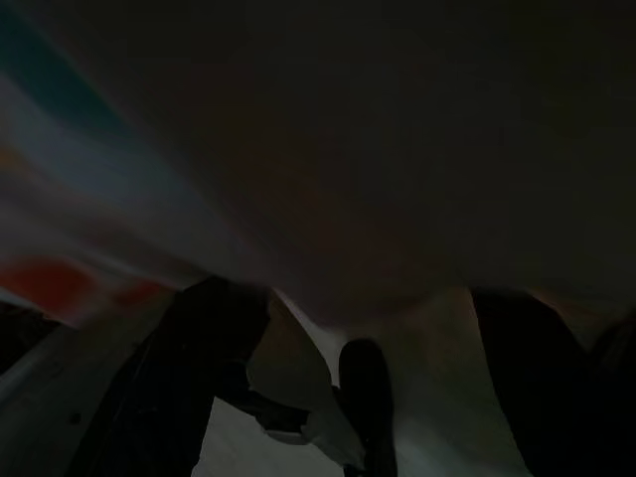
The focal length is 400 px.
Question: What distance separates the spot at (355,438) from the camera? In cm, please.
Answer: 47.8 cm.

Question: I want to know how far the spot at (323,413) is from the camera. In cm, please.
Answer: 43.8 cm.

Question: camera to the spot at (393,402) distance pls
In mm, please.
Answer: 555 mm.

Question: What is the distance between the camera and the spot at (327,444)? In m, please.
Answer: 0.439 m.

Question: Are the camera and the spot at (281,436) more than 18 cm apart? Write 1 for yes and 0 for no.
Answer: 1

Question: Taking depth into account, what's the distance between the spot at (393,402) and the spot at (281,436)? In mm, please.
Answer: 186 mm.

